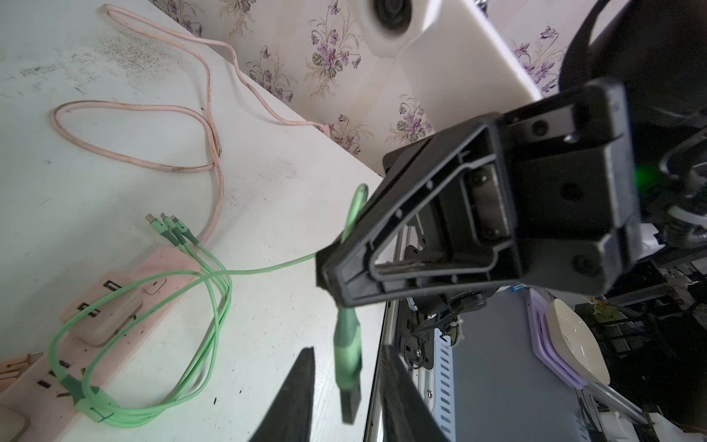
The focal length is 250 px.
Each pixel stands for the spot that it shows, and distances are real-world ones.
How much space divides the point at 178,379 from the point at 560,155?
320mm

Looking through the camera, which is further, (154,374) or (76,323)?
(154,374)

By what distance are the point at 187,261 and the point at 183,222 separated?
5.6 cm

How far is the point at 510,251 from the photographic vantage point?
0.10 m

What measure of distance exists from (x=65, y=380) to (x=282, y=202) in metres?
0.28

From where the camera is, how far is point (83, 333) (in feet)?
0.56

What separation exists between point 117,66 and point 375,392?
1.873 feet

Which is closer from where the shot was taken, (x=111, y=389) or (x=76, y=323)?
(x=76, y=323)

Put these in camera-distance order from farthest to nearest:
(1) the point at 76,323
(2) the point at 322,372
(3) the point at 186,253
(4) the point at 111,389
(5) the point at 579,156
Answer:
1. (2) the point at 322,372
2. (3) the point at 186,253
3. (4) the point at 111,389
4. (1) the point at 76,323
5. (5) the point at 579,156

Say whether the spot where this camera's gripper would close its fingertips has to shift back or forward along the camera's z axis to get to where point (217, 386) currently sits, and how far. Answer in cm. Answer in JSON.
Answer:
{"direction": "forward", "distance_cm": 14.7}

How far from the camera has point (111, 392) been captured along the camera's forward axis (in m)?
0.21

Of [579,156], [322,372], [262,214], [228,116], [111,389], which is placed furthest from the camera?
[228,116]

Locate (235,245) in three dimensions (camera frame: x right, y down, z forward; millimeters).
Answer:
(-148, 34, 324)

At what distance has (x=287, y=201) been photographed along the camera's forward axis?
406 mm

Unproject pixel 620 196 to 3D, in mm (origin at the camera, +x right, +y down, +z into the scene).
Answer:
(95, -7, 86)

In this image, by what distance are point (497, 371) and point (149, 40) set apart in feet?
2.72

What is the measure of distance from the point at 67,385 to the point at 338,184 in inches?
15.91

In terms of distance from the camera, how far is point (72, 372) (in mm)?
184

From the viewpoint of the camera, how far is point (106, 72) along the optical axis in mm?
355

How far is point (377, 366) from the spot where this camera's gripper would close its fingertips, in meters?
0.29

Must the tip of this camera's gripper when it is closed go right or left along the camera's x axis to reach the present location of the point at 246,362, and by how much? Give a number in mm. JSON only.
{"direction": "left", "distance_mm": 110}

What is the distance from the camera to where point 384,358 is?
0.09 metres

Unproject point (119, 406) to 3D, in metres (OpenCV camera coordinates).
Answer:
(-0.174, 0.134, 0.187)

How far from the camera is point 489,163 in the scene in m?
0.10

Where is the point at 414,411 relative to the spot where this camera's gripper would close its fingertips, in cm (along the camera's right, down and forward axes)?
(1.7, -0.4, -3.2)

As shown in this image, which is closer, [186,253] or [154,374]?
[154,374]

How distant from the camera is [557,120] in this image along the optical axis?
87mm
